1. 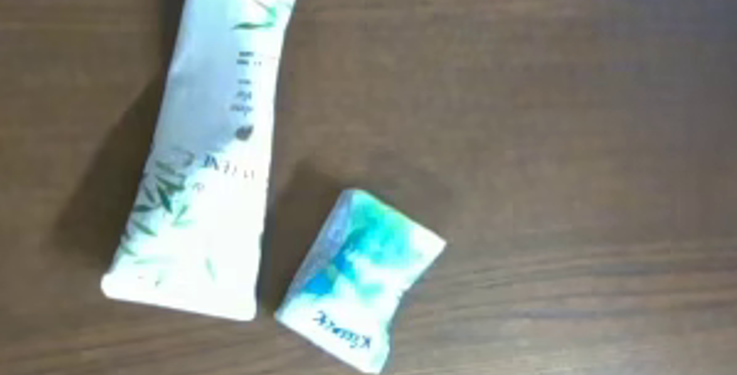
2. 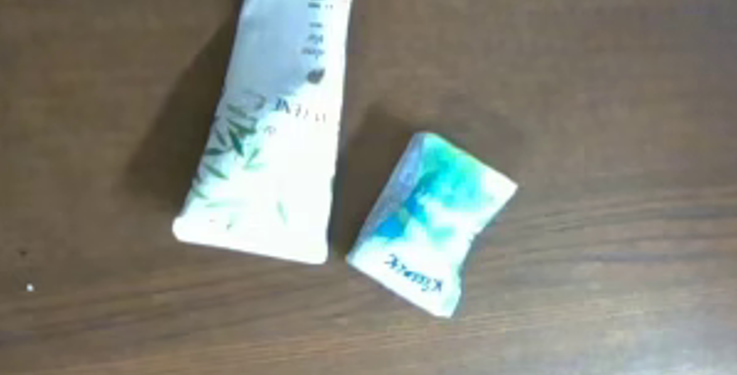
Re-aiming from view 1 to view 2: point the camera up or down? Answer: Down
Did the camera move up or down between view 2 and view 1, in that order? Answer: Up
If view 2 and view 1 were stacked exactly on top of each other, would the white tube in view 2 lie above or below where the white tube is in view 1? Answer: Above
